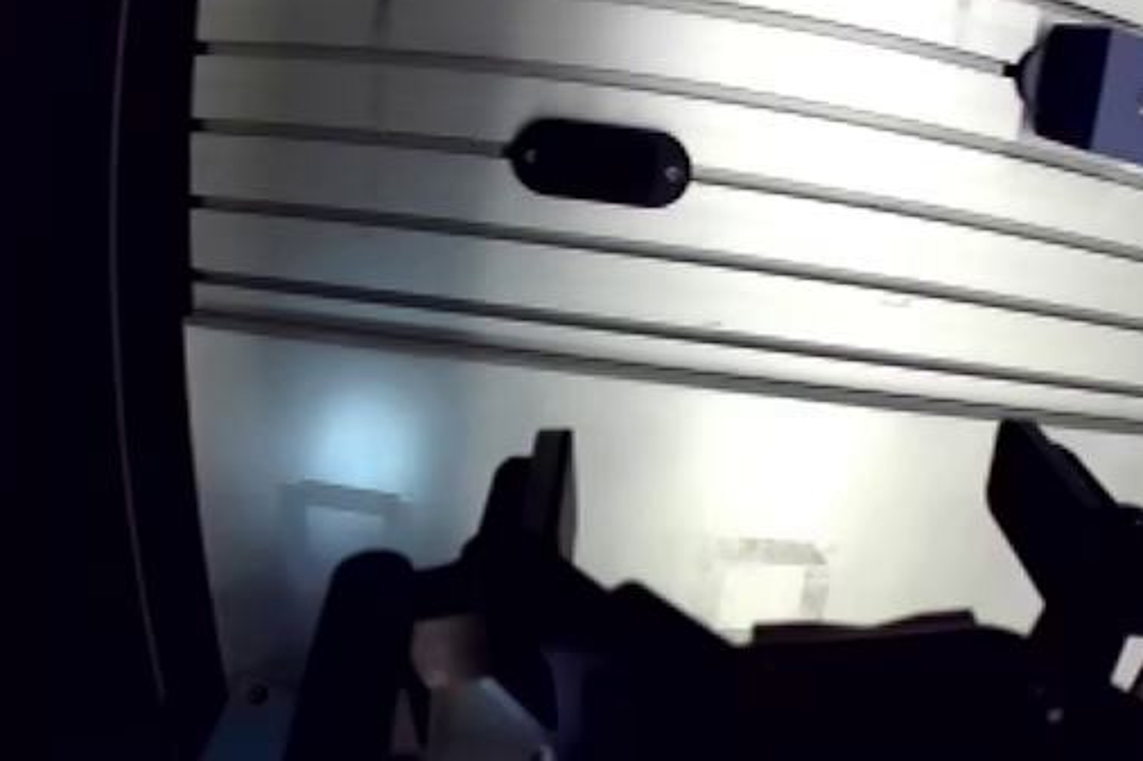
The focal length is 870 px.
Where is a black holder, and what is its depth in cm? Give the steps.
Position in the image: (604, 159)
Edge pixels: (502, 150), (693, 173)
Apparent span = √((693 - 502)² + (173 - 150)²) = 192 px
Physical span ≈ 11.2 cm
Distance from the camera = focal length × physical span / apparent span = 870 × 11.2 / 192 = 50.8 cm
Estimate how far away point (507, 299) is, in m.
0.53
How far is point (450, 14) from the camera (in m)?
0.47
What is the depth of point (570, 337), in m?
0.54
